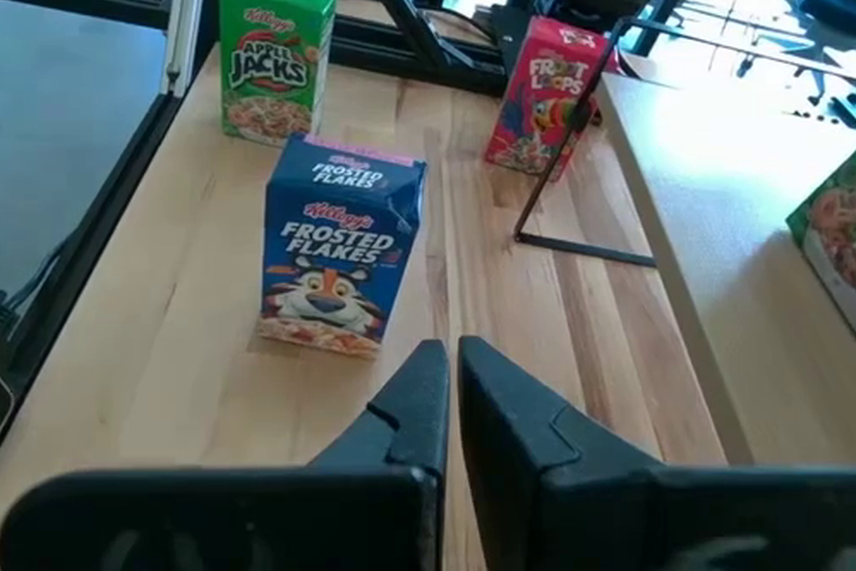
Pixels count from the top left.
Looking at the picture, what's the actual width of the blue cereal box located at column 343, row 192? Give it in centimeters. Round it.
It's about 7 cm across.
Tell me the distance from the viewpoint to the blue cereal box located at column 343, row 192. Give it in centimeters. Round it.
Approximately 25 cm.
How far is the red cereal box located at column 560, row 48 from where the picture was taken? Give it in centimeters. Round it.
Roughly 43 cm.
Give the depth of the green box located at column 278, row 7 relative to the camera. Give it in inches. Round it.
Approximately 15 in.
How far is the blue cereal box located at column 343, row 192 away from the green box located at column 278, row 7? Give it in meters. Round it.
My estimate is 0.20 m.
